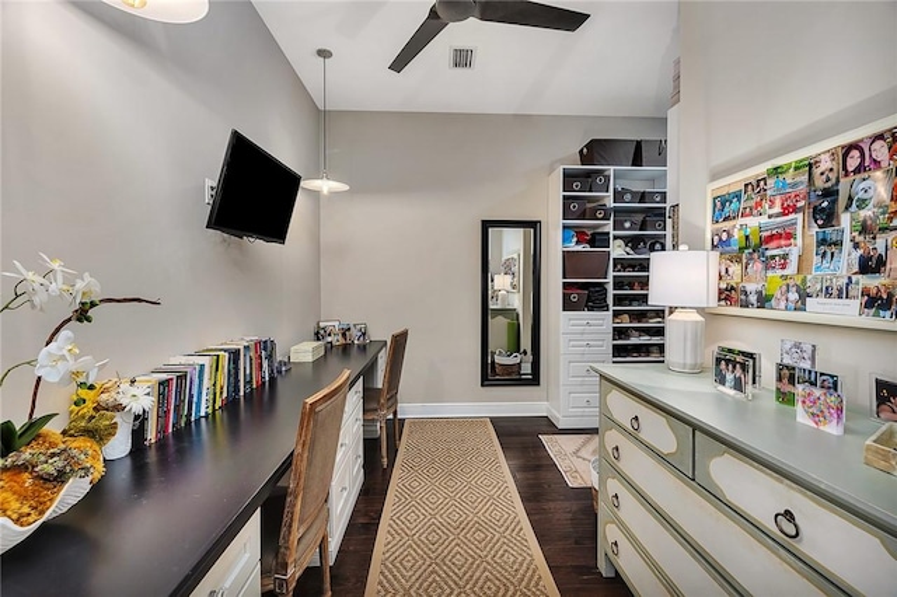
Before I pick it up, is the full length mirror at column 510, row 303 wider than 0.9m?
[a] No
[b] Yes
a
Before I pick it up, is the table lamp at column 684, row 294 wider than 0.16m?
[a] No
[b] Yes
b
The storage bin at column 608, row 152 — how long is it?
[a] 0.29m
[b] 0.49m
b
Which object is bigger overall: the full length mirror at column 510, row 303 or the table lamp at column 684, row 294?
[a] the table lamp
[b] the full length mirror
b
